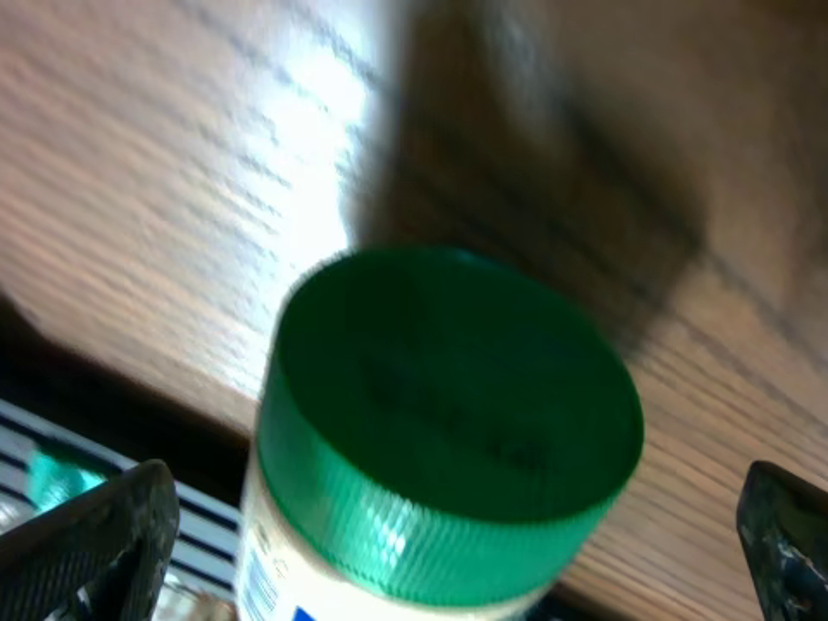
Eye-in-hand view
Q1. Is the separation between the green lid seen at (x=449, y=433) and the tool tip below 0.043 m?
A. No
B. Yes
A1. B. Yes

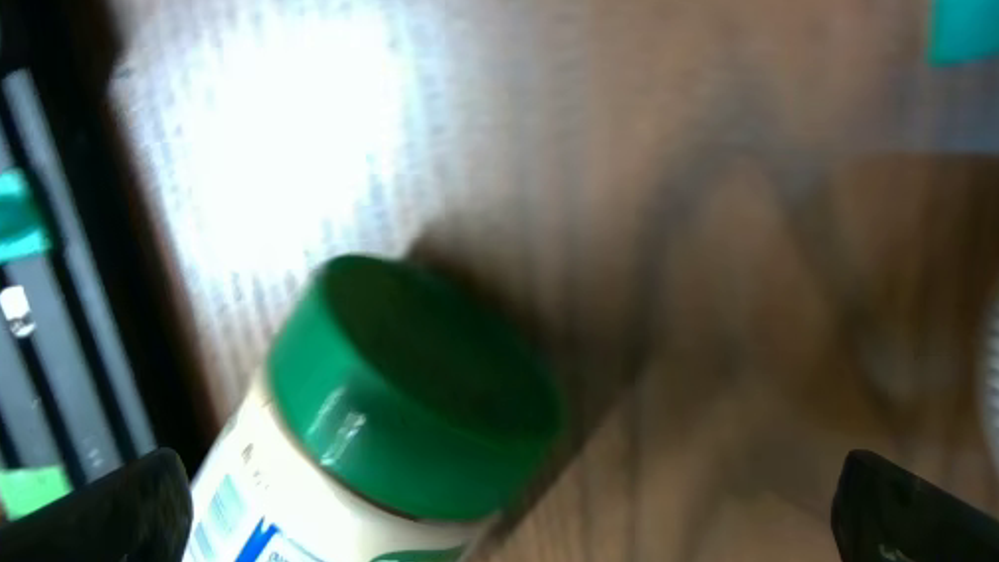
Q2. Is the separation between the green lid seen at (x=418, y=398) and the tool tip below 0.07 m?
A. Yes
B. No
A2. A. Yes

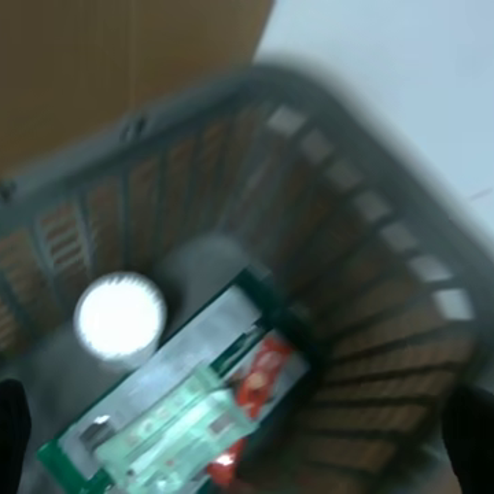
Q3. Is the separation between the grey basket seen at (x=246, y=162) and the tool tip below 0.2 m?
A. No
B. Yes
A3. A. No

